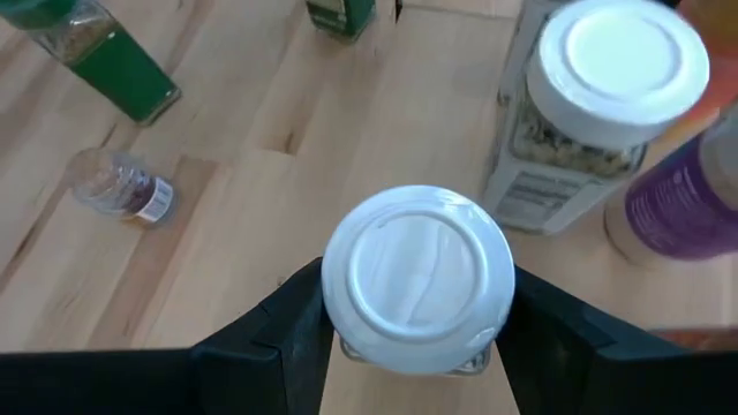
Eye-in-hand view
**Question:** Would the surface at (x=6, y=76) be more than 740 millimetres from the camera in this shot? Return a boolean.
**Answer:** False

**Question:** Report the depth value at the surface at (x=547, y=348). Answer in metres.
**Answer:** 0.071 metres

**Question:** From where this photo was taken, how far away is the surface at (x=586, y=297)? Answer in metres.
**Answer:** 0.183 metres

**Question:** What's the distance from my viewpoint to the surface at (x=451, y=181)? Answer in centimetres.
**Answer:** 21.0 centimetres

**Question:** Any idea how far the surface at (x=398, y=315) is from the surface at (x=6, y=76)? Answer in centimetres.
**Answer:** 43.6 centimetres

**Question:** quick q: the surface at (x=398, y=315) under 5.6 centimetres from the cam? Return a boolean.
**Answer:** False

